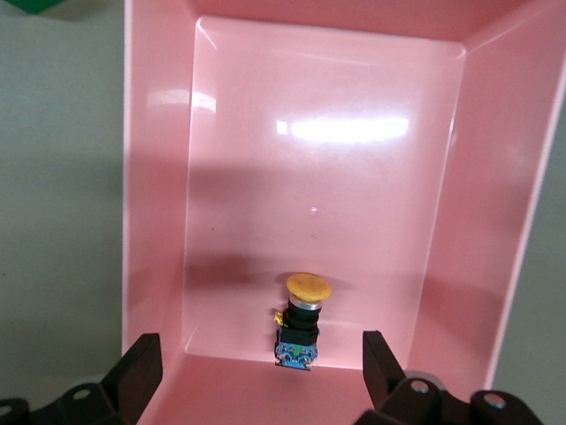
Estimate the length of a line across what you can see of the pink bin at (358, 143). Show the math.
True span ≈ 24.1 cm
Edges: (125, 212), (532, 212)
Span in pixels = 532 - 125 = 407 px
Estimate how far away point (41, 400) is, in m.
0.34
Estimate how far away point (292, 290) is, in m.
0.28
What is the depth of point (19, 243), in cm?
30.4
